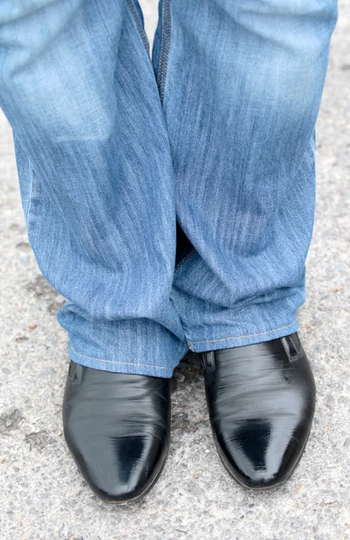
The black leather shoe at [260, 409] has a width of 4 in.
The camera is separated from the black leather shoe at [260, 409] by 35 in.
